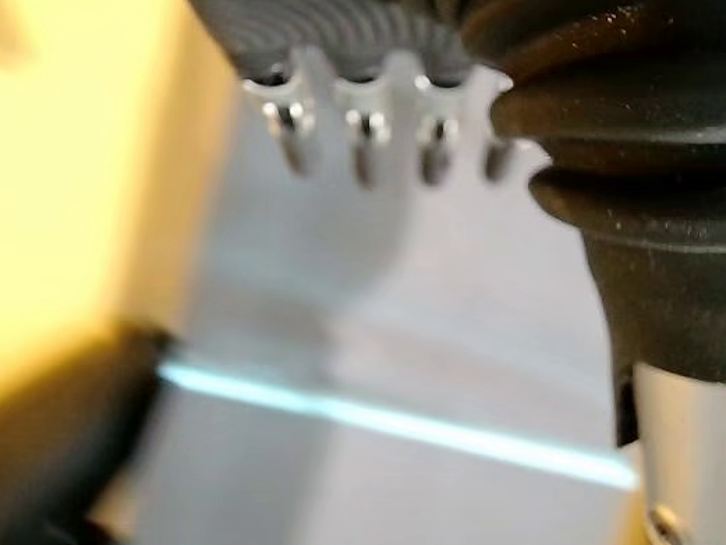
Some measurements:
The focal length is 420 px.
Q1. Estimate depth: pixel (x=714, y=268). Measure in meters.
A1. 0.072 m

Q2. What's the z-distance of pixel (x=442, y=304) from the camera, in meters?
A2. 0.776 m

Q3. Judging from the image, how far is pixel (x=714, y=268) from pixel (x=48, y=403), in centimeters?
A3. 29.6 cm

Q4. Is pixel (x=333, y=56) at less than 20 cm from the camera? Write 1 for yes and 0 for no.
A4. 1

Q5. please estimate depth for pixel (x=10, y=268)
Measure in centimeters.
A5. 19.5 cm

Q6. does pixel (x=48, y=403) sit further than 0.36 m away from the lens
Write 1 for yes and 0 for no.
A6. 0

